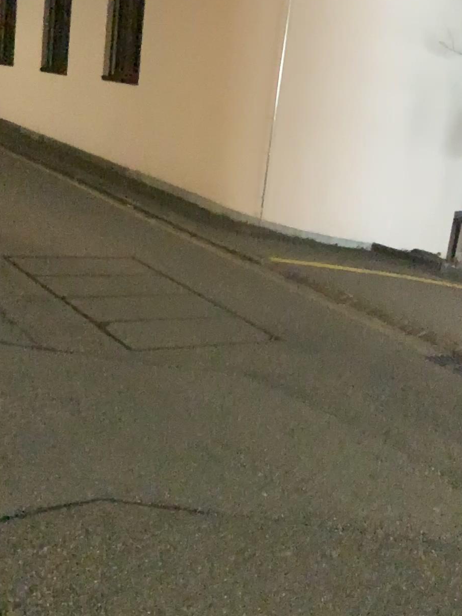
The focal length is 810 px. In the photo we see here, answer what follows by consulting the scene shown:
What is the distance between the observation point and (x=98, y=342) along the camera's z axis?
486 centimetres

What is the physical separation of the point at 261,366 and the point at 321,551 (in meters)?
2.00

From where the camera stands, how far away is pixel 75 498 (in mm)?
3154

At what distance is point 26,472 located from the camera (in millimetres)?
3287

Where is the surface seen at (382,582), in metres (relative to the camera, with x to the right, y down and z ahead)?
(0.55, 0.99, 2.92)

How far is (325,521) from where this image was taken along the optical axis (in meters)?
3.27

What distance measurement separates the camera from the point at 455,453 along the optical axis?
4.18 meters

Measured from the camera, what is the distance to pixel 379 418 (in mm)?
4469

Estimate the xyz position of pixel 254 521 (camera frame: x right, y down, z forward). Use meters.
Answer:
(0.09, 0.83, 3.18)

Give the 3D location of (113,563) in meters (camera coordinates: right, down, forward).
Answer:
(-0.40, 0.86, 2.78)

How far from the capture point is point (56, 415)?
382cm

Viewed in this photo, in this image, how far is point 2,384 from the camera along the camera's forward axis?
4.06m

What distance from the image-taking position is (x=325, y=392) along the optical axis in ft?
15.5
